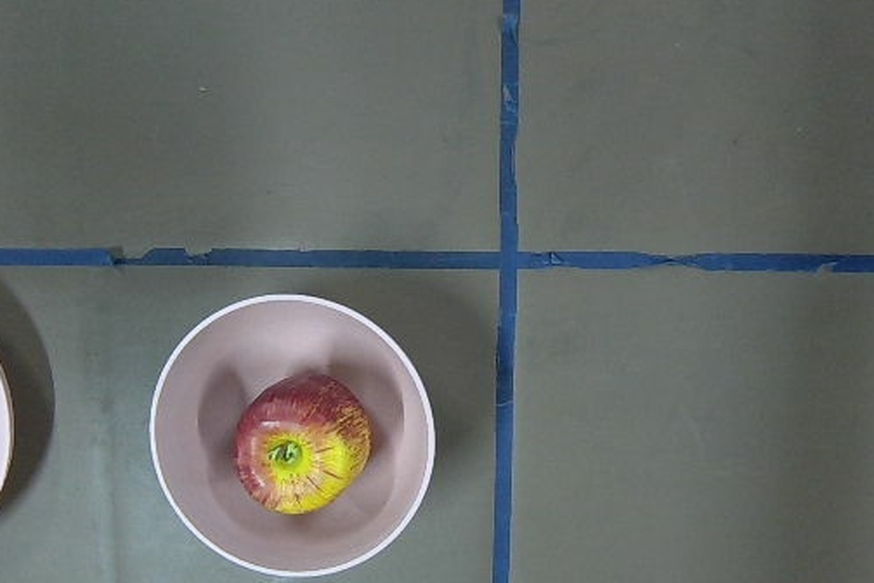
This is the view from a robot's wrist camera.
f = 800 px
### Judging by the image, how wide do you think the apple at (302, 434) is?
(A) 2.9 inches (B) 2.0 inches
(A) 2.9 inches

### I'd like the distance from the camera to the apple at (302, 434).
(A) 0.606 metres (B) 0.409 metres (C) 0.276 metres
(B) 0.409 metres

